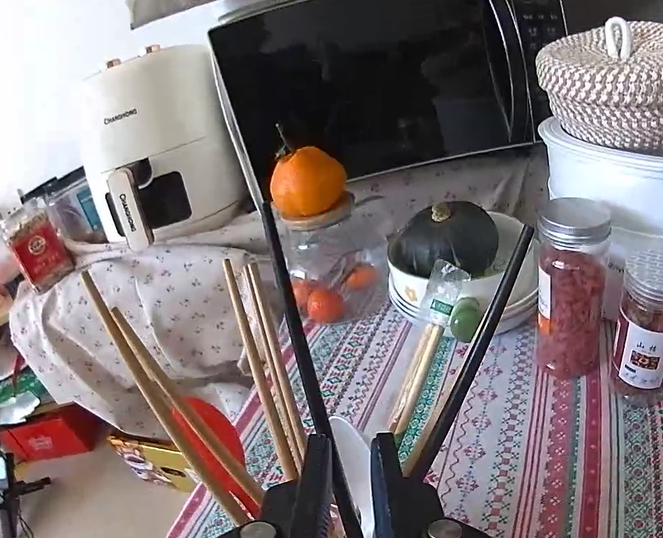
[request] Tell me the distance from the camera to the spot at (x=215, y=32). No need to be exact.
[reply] Close to 45 cm.
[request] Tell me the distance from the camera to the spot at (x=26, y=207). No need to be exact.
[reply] Close to 61 cm.
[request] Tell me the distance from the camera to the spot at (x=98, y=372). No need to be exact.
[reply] Close to 63 cm.
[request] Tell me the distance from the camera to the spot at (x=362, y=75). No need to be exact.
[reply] Close to 49 cm.
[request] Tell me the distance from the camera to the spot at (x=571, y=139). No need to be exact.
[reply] Close to 33 cm.
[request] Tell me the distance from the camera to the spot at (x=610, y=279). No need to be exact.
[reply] Close to 32 cm.
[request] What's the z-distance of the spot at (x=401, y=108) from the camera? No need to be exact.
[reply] Approximately 51 cm.
